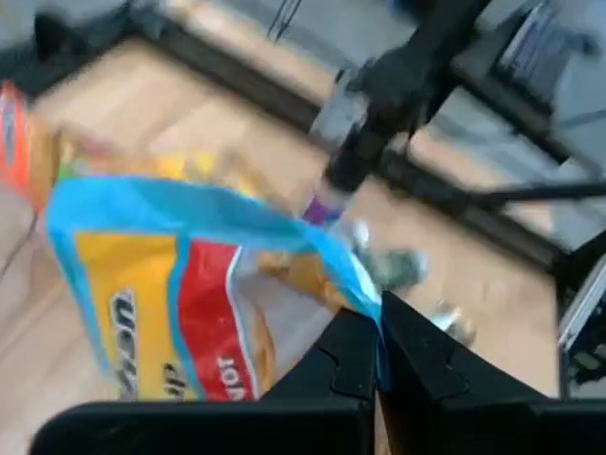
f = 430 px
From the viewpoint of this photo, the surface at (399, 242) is 57.9 centimeters away.
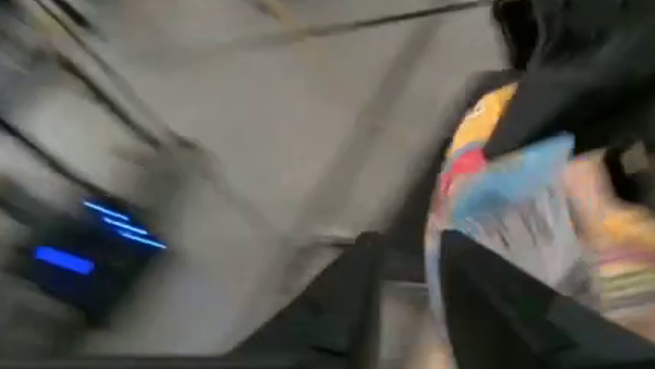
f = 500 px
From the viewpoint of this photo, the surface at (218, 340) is 193.2 centimeters away.
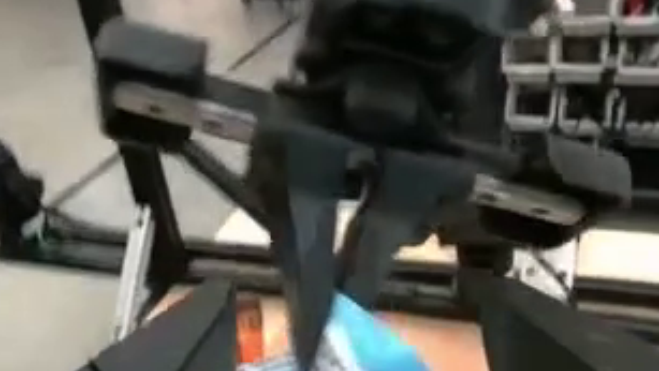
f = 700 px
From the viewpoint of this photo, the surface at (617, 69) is 211.9 centimeters away.
